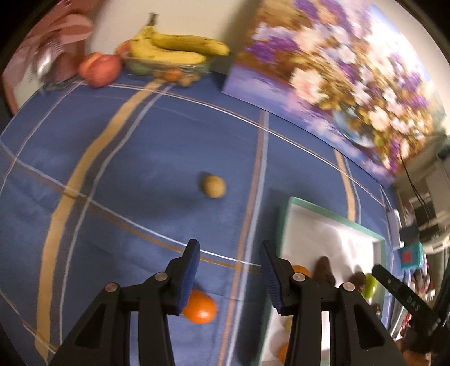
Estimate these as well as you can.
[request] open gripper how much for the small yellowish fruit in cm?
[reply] About 2.8 centimeters
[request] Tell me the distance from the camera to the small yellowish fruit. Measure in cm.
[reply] About 19.2 centimeters
